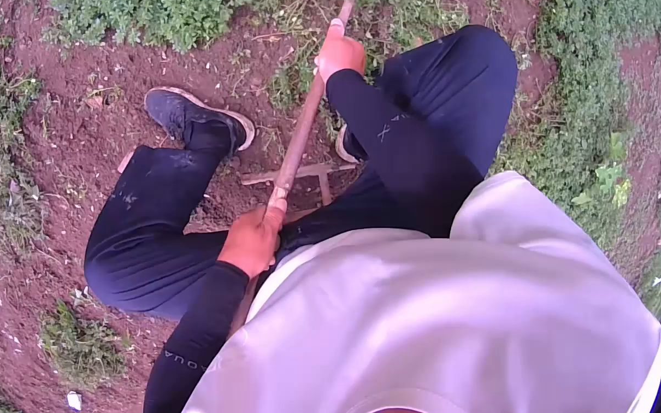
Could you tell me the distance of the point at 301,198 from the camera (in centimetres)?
85.2

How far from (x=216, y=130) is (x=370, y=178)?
0.364m

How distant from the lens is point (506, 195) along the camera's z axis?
0.263m

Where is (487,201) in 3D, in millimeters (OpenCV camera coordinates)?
(136, -3, 267)

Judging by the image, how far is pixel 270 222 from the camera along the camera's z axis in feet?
1.422

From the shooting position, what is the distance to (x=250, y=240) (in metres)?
0.408

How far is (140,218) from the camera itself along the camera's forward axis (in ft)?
1.604

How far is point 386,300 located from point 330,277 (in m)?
0.074

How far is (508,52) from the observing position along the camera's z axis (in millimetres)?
387

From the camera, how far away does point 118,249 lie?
43.2 cm

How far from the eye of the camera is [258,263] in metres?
0.404

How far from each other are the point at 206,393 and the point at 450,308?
18.7 cm

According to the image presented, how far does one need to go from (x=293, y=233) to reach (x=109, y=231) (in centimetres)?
30.9

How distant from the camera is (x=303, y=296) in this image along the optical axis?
0.275 m

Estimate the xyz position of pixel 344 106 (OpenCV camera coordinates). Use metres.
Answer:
(0.022, -0.142, 0.464)

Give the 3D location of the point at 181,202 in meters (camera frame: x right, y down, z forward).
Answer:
(-0.263, -0.005, 0.554)

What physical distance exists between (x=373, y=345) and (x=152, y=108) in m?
0.712
